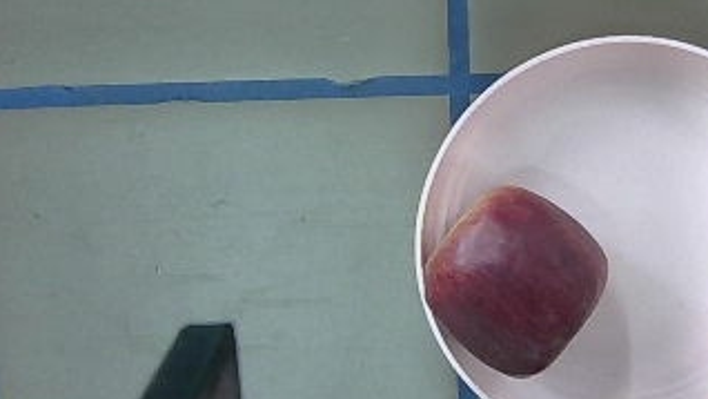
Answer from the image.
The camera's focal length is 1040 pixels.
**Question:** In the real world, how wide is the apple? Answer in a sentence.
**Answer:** In reality, the apple is 2.7 in wide.

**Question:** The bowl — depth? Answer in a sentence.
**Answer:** The camera sees the bowl at a depth of 19.8 in.

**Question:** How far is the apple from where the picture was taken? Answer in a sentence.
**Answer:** The apple appears at a camera distance of 17.0 in.

